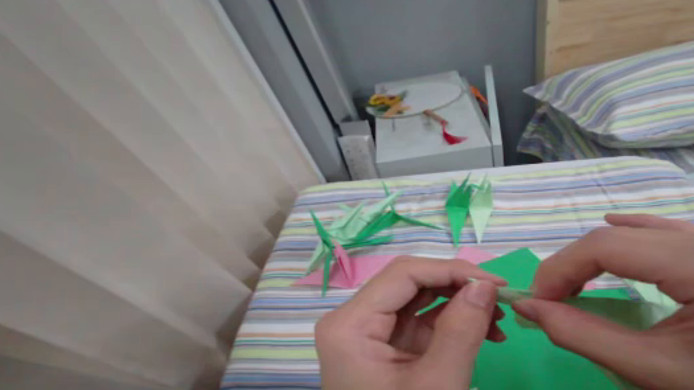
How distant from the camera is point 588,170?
504 mm

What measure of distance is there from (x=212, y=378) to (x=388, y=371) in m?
0.353

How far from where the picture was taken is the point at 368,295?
165 millimetres

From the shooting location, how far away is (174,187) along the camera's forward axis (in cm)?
43.3

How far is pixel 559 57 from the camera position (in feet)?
3.503

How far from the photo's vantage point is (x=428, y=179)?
1.891ft

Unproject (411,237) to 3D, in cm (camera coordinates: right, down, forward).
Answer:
(7.5, 6.5, 47.0)

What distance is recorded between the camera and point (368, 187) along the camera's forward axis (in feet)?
1.967

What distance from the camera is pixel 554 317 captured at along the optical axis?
142 mm

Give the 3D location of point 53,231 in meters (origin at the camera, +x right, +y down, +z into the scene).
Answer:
(-0.201, 0.038, 0.338)

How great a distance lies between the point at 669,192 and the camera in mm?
428

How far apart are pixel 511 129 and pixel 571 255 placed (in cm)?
146.0

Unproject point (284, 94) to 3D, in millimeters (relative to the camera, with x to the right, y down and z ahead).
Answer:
(-108, -251, 895)

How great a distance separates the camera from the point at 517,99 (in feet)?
4.689
